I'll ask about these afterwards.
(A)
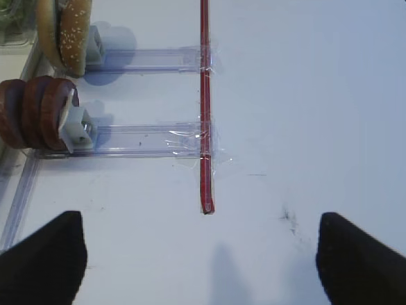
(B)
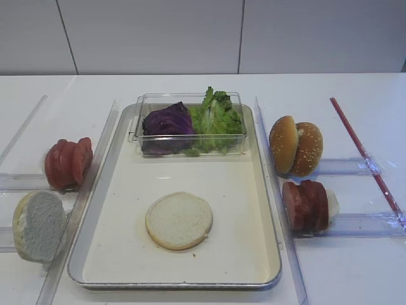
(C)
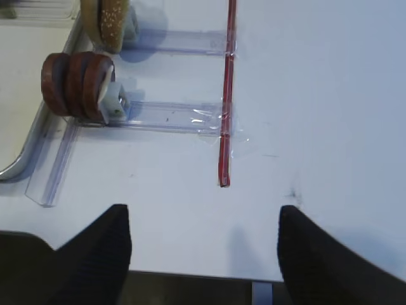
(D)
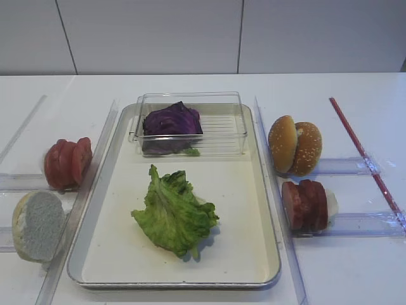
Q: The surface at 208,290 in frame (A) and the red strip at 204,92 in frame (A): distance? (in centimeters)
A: Roughly 20.3 centimetres
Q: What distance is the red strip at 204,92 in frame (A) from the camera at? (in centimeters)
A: Roughly 37.2 centimetres
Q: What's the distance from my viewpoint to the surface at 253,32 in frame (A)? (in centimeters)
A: Roughly 42.4 centimetres
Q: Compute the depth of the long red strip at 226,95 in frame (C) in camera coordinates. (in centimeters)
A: Roughly 36.0 centimetres
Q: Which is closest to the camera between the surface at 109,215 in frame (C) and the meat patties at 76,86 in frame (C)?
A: The surface at 109,215 in frame (C)
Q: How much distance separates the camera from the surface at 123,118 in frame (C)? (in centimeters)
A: Roughly 33.5 centimetres
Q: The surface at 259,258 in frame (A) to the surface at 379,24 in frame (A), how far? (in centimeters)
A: Roughly 34.0 centimetres
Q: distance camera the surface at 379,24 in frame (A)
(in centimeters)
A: Roughly 42.9 centimetres
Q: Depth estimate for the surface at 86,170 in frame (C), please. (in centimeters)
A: Roughly 31.4 centimetres
